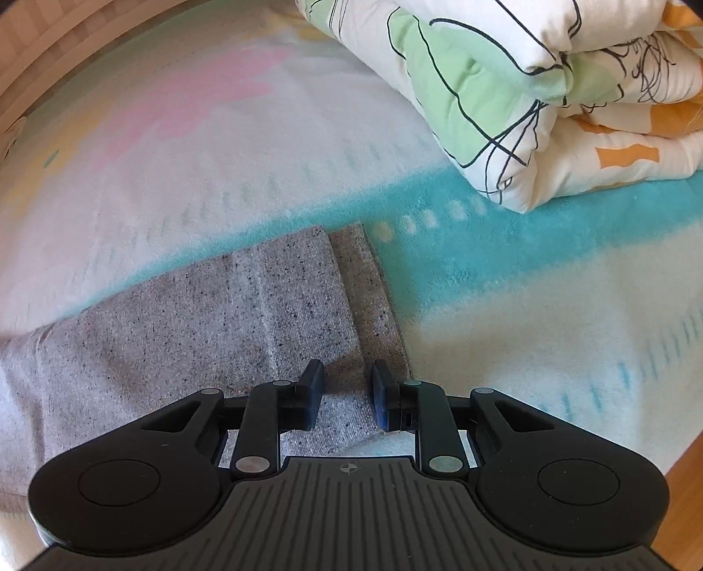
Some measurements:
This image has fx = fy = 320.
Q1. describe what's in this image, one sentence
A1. A black gripper is positioned over the end of a folded grey fabric item lying on a colourful patterned sheet, with bunched-up patterned bedding at the top right.

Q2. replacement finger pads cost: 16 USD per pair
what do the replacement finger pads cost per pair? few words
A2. 16 USD per pair

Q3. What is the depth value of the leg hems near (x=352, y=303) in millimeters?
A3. The camera is separated from the leg hems near (x=352, y=303) by 187 mm.

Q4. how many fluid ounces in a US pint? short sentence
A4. A US pint is 16 US fluid ounces.

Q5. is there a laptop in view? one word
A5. No

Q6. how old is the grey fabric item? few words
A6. Can't tell from the photo.

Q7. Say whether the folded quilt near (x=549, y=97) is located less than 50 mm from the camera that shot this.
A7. No

